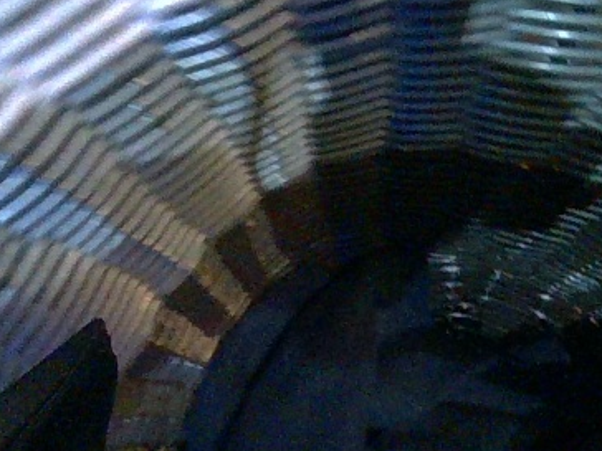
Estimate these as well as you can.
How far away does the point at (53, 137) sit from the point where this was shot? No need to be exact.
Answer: 16 cm
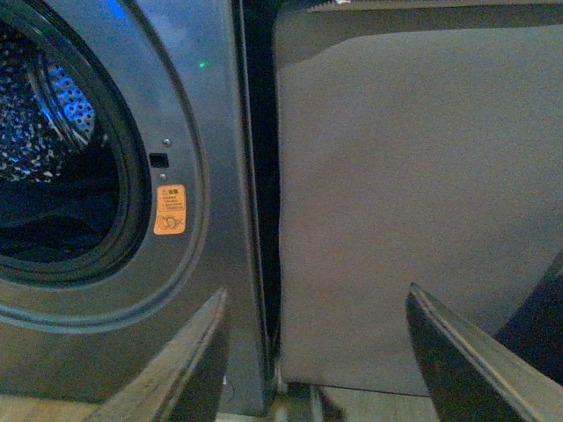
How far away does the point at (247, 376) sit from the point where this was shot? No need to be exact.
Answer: 50 cm
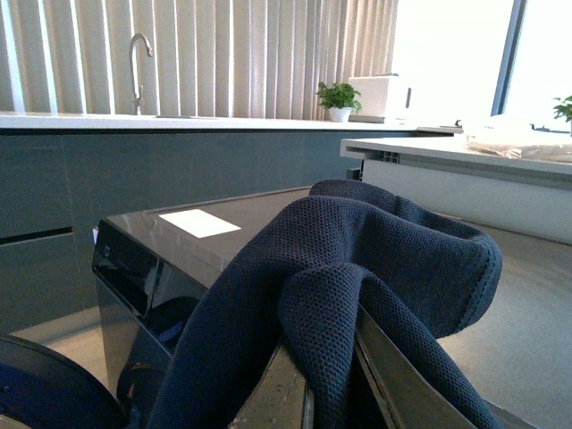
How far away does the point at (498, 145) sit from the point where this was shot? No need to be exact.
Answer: 71 cm
